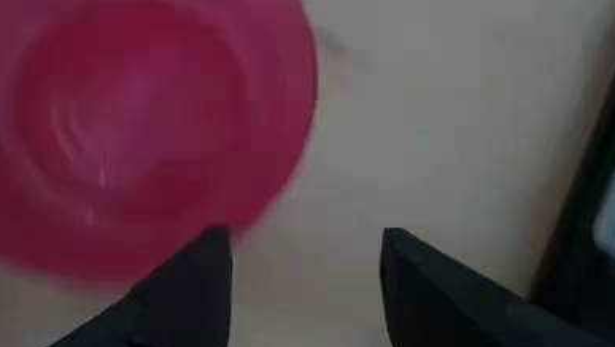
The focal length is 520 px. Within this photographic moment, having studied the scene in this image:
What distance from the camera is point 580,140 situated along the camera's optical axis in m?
0.216

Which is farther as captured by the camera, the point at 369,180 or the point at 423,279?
the point at 369,180

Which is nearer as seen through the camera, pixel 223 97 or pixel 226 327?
pixel 226 327

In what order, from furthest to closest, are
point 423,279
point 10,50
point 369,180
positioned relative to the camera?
point 369,180 → point 10,50 → point 423,279

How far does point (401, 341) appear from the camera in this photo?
0.095 metres

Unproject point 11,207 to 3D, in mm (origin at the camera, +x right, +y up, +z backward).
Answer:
(-100, -12, -165)

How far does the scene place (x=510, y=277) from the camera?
20.5 centimetres

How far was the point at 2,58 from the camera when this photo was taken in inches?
6.50

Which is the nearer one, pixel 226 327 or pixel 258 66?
pixel 226 327

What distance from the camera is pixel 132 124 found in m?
0.180

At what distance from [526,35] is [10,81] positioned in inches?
7.76

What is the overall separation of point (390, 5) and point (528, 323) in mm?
163

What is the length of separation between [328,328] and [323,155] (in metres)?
0.063

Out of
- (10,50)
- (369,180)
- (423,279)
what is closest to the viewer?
(423,279)

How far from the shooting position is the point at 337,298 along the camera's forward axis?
0.629ft

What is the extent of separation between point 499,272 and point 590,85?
0.281ft

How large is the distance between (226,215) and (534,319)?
0.128 m

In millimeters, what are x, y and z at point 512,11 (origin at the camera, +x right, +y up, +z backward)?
(82, 65, -215)

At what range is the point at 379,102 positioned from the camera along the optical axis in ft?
0.661

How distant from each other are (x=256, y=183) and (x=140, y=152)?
0.043 metres

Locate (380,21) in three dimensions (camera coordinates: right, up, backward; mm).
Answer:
(28, 60, -204)

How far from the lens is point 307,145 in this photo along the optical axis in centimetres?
18.7

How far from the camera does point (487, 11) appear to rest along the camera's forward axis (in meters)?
0.213
